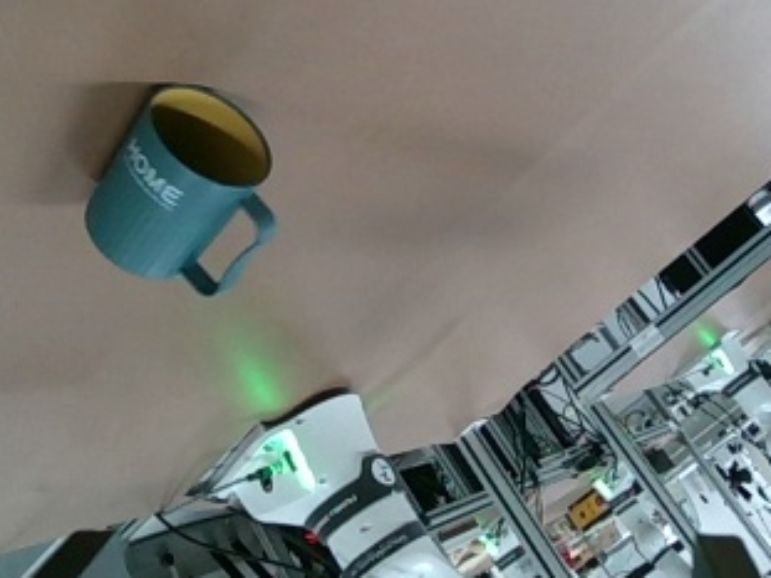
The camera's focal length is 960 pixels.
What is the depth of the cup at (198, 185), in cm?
61.3
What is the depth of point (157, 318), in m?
0.796
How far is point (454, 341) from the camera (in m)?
1.332
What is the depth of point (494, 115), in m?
0.855
